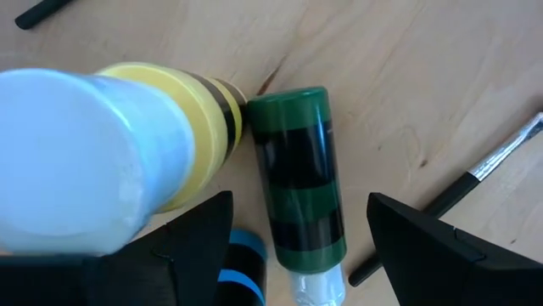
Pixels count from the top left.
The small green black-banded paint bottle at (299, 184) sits 0.3 inches from the gripper's fingertips.
